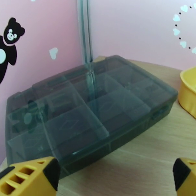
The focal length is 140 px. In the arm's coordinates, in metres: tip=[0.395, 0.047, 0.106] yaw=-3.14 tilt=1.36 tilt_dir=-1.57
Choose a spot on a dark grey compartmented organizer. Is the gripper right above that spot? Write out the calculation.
Dark grey compartmented organizer: pixel (88, 106)
Going straight down, the gripper lands at: (117, 191)
Offset right in the picture ≈ -0.042 m
Offset up in the picture ≈ 0.109 m
Picture right, in the arm's axes = (cos(yaw), sin(yaw)) = (cos(-3.14), sin(-3.14)) = (-1.000, -0.002)
Picture up, in the arm's axes = (-sin(yaw), cos(yaw)) = (0.002, -1.000)
Move = offset right × picture right + offset up × picture up = -0.042 × (-1.000, -0.002) + 0.109 × (0.002, -1.000) = (0.042, -0.109) m
Goal = tip + move = (0.395, 0.047) + (0.042, -0.109) = (0.437, -0.062) m
Distance to move = √(0.042² + (-0.109)²) = 0.117 m
Lined up (within 0.02 m)? 0.117 ≥ 0.02, so no
